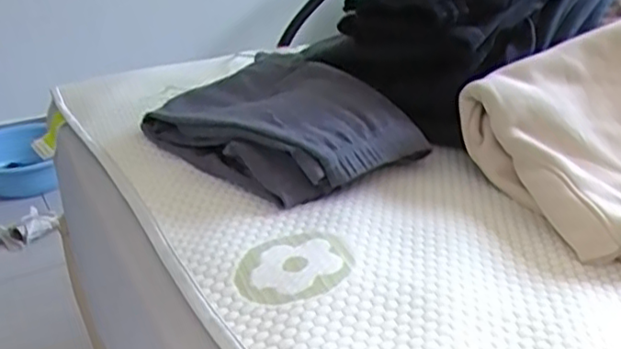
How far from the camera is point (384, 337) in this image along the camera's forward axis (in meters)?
0.481

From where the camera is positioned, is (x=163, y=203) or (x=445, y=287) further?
(x=163, y=203)

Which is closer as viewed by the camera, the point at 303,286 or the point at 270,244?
the point at 303,286

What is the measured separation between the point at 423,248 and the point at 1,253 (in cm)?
150.4

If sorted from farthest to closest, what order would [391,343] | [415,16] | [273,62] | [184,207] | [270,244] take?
[273,62] > [415,16] > [184,207] > [270,244] > [391,343]

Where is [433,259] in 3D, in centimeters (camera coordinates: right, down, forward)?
(10.6, 7.3, 56.8)

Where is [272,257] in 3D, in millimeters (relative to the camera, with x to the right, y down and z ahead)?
(-33, 71, 565)

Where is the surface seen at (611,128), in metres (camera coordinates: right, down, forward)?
(0.313, -0.048, 0.686)

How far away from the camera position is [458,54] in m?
0.717

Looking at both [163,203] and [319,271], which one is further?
[163,203]

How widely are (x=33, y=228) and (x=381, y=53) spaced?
1.235 meters

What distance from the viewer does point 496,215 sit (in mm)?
652

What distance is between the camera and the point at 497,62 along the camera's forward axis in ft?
2.395

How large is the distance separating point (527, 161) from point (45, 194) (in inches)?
66.99

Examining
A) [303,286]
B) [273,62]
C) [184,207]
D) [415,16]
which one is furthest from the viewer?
[273,62]

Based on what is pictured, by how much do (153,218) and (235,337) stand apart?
7.44 inches

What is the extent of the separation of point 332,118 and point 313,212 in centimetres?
10.9

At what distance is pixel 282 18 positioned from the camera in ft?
5.863

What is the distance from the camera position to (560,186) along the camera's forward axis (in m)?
0.605

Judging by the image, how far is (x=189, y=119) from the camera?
727 mm

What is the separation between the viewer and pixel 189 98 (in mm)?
786

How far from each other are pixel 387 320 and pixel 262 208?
187 mm

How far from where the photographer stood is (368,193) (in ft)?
2.196
